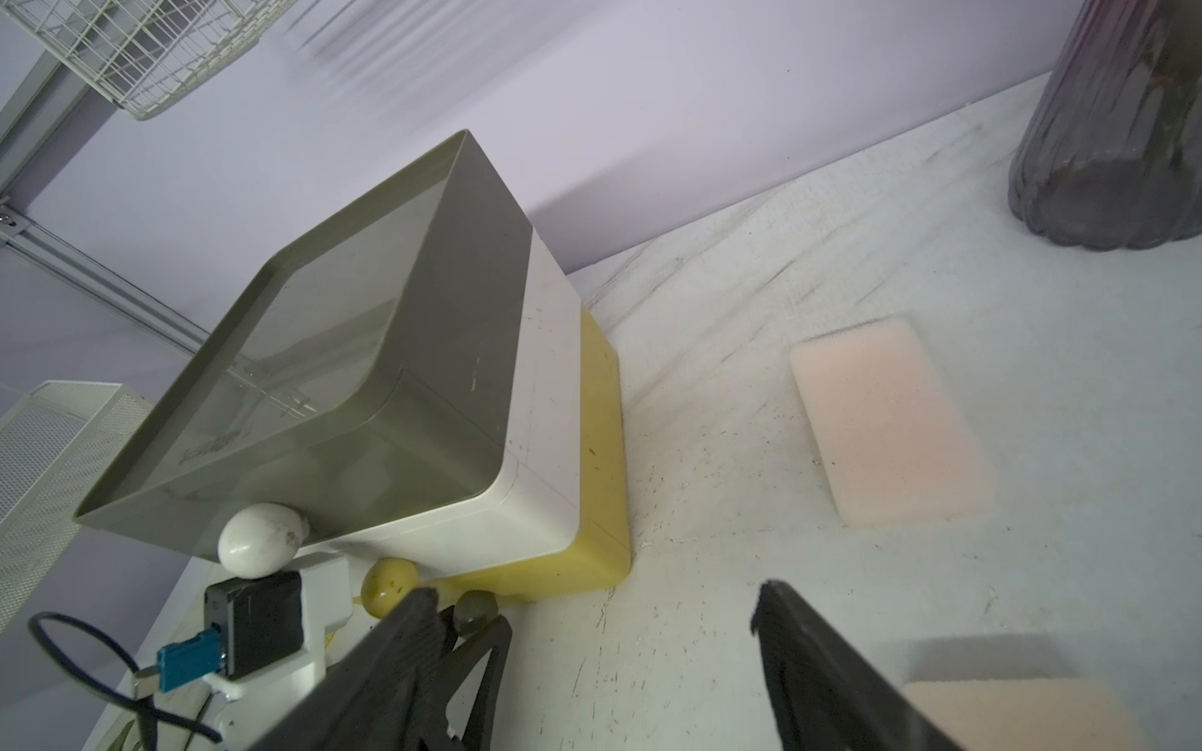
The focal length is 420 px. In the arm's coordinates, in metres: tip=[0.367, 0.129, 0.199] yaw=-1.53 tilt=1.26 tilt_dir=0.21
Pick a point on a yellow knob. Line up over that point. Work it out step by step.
Yellow knob: pixel (390, 580)
Going straight down, the gripper lands at: (765, 710)
Error right in the image ≈ -0.154 m
Error up in the image ≈ 0.045 m
Image right, in the arm's axes = (cos(yaw), sin(yaw)) = (cos(-1.53), sin(-1.53)) = (0.041, -0.999)
Image up, in the arm's axes = (-sin(yaw), cos(yaw)) = (0.999, 0.041)
Move = error right × image right + error up × image up = -0.154 × (0.041, -0.999) + 0.045 × (0.999, 0.041) = (0.039, 0.156) m
New position = tip + move = (0.367, 0.129) + (0.039, 0.156) = (0.406, 0.285) m
Length of the move = √(0.039² + 0.156²) = 0.161 m
Lined up already (within 0.02 m)? 0.161 ≥ 0.02, so no
